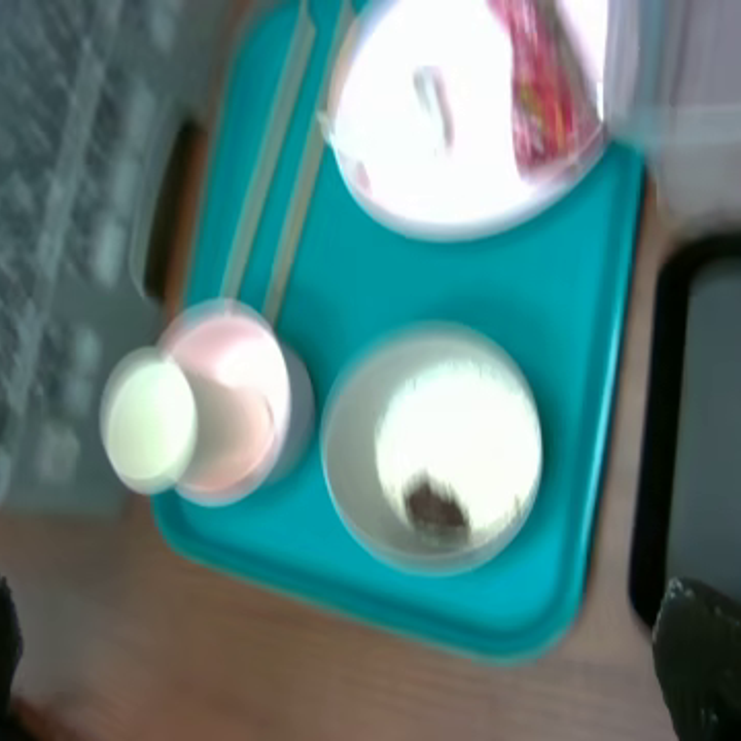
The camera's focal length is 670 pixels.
Query: To center the gripper on the teal tray @ (530, 285), go left or right?
Result: Right
Query: 200 millimetres forward along the gripper axis — would that still leave it short of the teal tray @ (530, 285)?
Result: Yes
